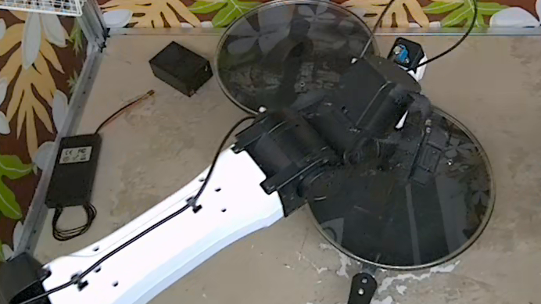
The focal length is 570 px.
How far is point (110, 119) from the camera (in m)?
1.081
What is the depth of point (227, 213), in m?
0.452
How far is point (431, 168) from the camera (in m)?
0.644
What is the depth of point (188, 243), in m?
0.436
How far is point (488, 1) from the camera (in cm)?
121.0
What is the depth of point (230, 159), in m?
0.478
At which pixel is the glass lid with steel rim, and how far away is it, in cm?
(374, 211), 77.7 cm
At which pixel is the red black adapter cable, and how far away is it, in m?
(60, 236), 0.927 m
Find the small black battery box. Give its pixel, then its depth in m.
(178, 66), 1.131 m
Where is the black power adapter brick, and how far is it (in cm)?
(72, 180), 98.5 cm
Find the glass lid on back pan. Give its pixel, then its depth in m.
(281, 59), 0.954 m
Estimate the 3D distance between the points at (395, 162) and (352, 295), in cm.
27.0
